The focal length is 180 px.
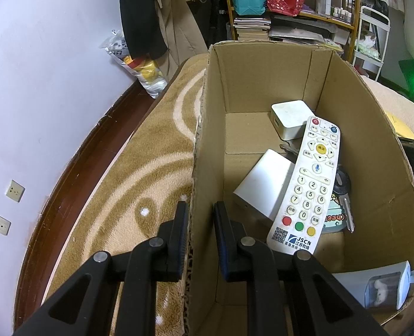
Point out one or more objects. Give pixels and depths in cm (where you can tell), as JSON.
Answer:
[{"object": "white remote", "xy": [306, 189], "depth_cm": 13.9}, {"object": "cardboard box", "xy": [373, 174]}]

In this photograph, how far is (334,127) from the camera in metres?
0.161

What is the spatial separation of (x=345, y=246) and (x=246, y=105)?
21.4cm

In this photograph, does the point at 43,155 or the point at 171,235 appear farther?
the point at 43,155

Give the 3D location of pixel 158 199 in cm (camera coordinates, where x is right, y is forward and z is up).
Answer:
(-6.0, 21.9, -3.9)

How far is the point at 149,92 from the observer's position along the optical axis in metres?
1.003

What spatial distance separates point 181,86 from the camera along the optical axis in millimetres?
349

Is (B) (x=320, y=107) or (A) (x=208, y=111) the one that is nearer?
(A) (x=208, y=111)

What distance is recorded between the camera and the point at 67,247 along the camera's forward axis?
200mm

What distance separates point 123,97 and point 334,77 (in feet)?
3.667

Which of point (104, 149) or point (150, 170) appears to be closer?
point (150, 170)

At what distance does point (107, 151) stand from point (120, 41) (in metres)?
0.608

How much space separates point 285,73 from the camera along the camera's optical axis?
0.591 ft

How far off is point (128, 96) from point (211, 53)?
1.046 m

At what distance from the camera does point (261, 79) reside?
192 millimetres

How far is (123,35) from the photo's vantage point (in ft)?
2.269

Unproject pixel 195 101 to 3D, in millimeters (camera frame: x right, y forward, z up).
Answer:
(-20, 307, 118)

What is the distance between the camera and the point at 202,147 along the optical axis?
0.343ft
